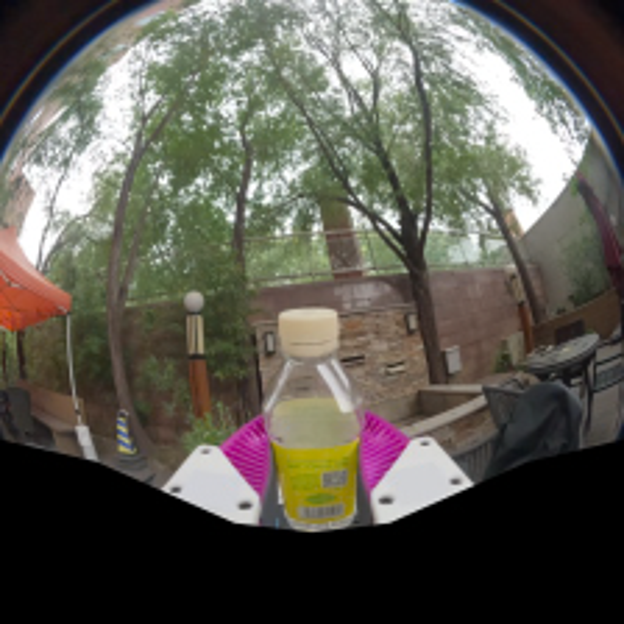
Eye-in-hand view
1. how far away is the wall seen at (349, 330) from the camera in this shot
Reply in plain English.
3.54 meters or so.
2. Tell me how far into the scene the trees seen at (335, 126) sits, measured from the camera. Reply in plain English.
That's 3.19 meters.
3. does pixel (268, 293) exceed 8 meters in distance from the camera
no
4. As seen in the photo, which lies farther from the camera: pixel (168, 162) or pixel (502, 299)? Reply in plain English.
Probably pixel (502, 299).
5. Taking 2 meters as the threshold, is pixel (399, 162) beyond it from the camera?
yes
